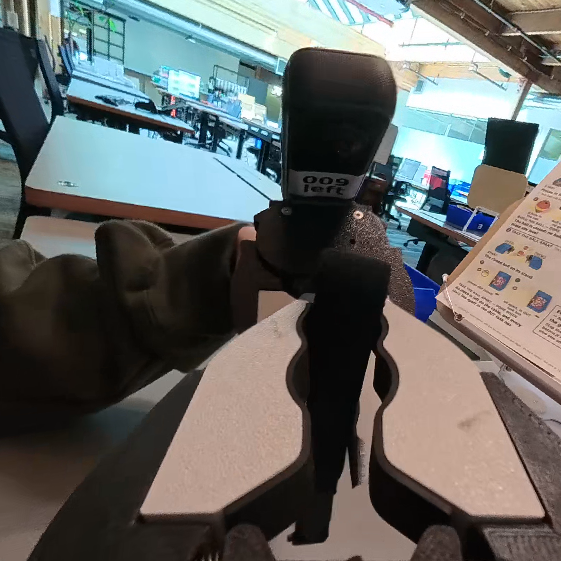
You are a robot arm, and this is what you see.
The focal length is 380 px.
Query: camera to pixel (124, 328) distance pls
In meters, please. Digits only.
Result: 0.291
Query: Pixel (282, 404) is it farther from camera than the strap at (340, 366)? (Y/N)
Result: N.
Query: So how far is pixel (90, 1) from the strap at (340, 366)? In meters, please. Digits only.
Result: 7.135
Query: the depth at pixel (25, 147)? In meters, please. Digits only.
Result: 1.231
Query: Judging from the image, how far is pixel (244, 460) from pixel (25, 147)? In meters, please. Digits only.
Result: 1.391
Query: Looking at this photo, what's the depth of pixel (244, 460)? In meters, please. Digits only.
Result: 0.070
